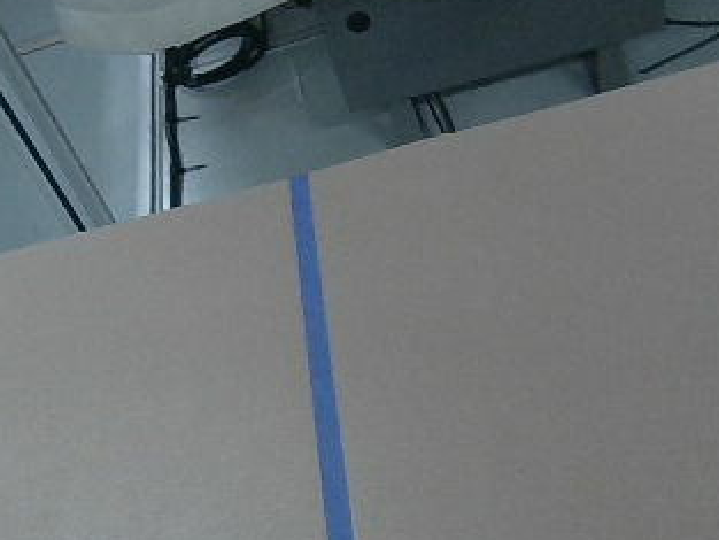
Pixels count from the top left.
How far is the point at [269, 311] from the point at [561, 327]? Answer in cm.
13
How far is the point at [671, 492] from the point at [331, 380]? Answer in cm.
14
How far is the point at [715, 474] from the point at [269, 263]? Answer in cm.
22
